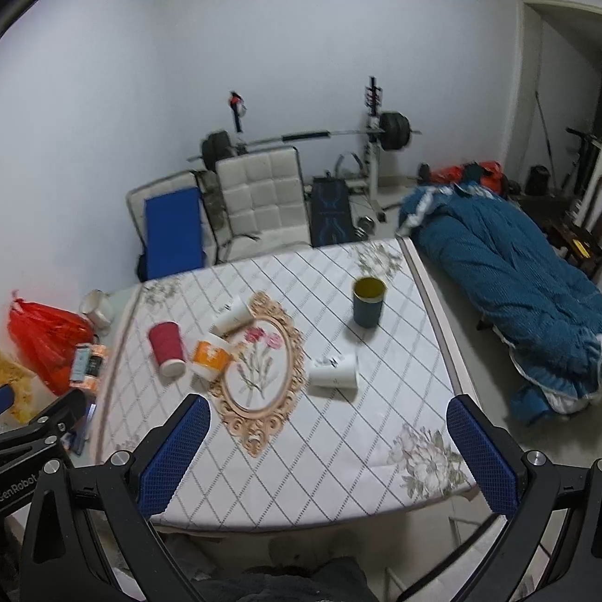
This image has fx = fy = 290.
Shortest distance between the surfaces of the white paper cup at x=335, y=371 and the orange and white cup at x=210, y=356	17 cm
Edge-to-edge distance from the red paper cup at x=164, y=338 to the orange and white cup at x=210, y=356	4 cm
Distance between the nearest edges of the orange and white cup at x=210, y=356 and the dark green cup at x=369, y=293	27 cm
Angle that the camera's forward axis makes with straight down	41 deg
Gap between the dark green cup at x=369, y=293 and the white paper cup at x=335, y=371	11 cm
